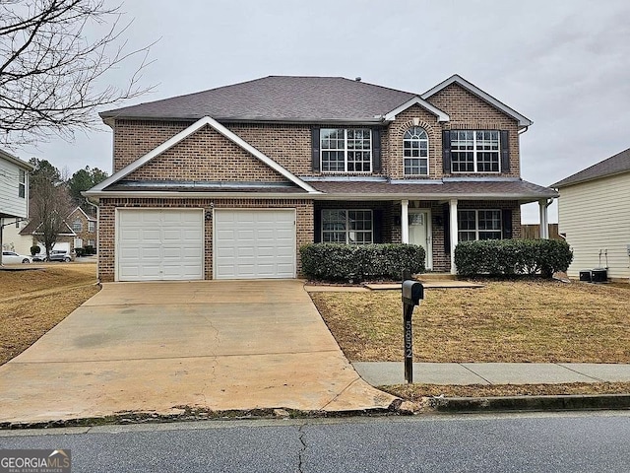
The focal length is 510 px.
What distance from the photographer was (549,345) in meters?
8.76

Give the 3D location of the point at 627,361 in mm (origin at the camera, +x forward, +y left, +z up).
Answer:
(7883, -4815, -1918)

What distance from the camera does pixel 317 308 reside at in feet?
37.6

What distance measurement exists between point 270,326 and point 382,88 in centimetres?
1522

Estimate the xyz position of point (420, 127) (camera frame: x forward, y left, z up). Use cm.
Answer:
(1838, -380, 391)

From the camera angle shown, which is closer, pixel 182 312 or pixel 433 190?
pixel 182 312

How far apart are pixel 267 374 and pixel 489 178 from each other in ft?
47.3

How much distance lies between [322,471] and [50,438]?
8.80ft

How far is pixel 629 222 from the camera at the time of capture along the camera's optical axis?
2047 cm

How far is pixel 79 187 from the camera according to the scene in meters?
69.2

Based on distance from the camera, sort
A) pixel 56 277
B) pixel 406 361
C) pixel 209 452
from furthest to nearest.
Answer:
pixel 56 277, pixel 406 361, pixel 209 452

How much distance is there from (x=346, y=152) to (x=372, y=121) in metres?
1.42

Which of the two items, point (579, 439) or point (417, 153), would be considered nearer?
point (579, 439)

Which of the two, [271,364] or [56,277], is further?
[56,277]

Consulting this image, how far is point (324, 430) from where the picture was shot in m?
5.04

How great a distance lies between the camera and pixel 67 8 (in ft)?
25.5

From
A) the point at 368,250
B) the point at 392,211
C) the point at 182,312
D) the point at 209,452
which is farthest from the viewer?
the point at 392,211

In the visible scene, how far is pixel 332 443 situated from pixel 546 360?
4669mm

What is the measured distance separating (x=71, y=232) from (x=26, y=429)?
61.1 meters

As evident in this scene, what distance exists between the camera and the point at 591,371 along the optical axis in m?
7.20

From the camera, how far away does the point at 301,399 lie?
5906 millimetres

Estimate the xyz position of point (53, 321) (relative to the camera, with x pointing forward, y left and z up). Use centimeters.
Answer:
(1016, 519, -169)

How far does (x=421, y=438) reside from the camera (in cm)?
480
